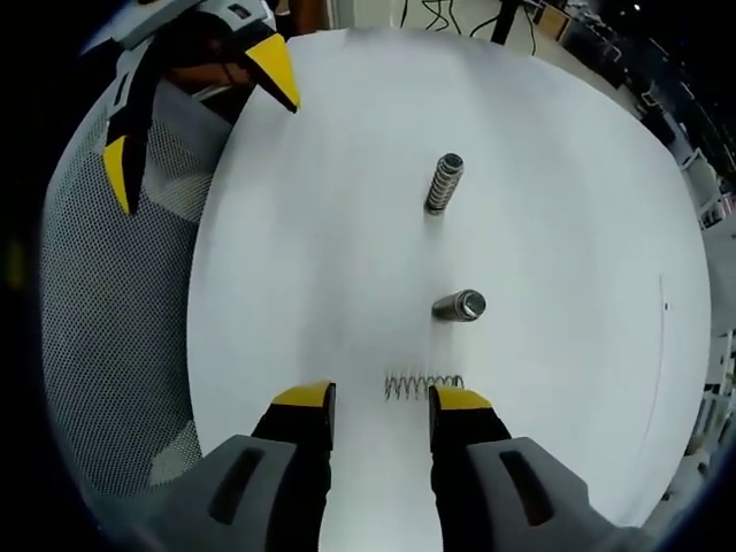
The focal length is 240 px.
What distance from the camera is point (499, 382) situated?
15.0 centimetres

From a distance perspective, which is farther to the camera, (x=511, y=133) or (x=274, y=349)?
(x=511, y=133)

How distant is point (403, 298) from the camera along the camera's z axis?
0.533 ft

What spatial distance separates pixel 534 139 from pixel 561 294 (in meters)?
0.169

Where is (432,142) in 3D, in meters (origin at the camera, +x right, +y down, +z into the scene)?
(0.049, -0.123, 0.188)

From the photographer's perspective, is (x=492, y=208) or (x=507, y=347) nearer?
(x=507, y=347)

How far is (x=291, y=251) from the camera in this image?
17.0cm

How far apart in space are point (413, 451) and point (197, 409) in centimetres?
18.3

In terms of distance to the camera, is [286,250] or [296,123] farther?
[296,123]

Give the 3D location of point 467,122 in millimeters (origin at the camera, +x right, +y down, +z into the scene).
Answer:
(90, -158, 193)

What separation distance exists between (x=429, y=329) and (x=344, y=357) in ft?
0.196

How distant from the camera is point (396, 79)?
0.208 m

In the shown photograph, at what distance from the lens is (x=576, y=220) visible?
174mm

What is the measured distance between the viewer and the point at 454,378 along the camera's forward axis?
5.98 inches

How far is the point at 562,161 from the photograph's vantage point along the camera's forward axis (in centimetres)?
18.7

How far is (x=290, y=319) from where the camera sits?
16.1cm

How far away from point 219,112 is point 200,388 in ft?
0.956
